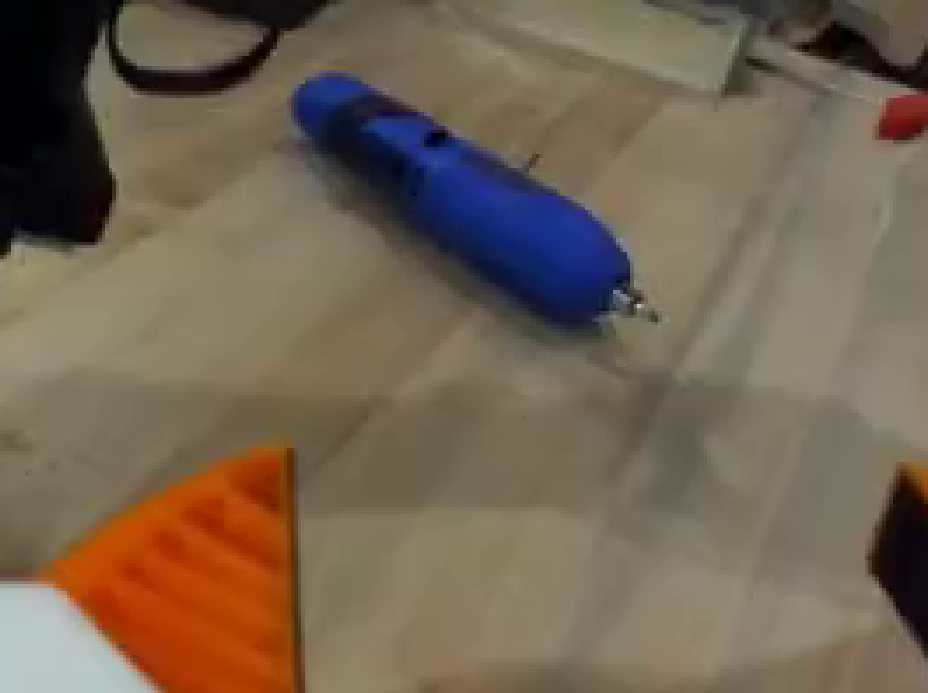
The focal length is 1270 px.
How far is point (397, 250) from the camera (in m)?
0.58
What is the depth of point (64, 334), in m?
0.49
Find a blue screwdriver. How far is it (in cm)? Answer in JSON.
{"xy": [534, 243], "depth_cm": 53.8}
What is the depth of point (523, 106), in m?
0.75
